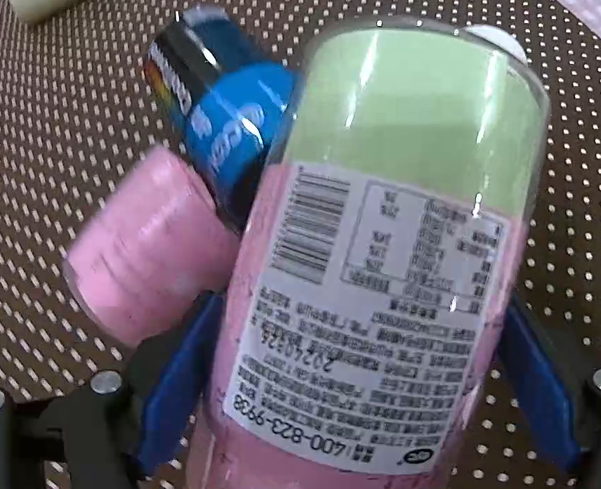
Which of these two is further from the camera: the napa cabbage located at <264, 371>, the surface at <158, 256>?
not in view

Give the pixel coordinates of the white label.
<371, 287>

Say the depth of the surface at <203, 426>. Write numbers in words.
ten centimetres

